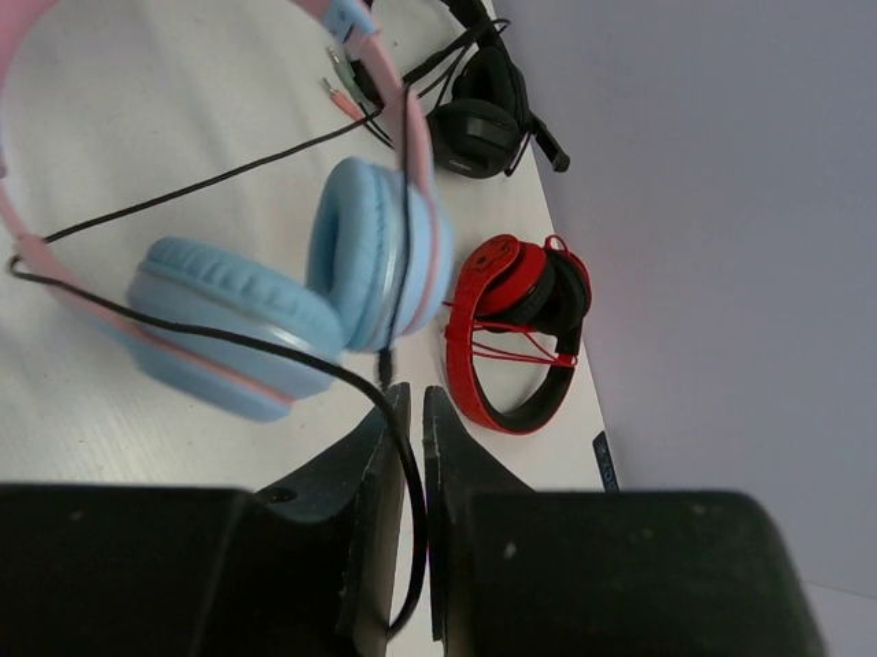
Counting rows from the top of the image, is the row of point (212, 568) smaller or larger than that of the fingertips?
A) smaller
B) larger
B) larger
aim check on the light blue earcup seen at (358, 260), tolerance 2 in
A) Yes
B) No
A) Yes
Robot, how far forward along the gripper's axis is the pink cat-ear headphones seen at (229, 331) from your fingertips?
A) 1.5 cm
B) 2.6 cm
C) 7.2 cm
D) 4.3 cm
D) 4.3 cm
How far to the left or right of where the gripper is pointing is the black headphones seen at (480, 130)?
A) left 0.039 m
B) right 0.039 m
B) right 0.039 m
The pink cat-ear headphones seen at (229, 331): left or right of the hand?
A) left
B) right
A) left
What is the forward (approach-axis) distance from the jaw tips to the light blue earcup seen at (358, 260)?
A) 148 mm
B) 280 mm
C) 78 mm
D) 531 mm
C) 78 mm
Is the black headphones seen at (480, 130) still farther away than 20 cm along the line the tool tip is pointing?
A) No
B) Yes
B) Yes
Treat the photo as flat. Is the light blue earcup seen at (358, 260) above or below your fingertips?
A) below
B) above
B) above
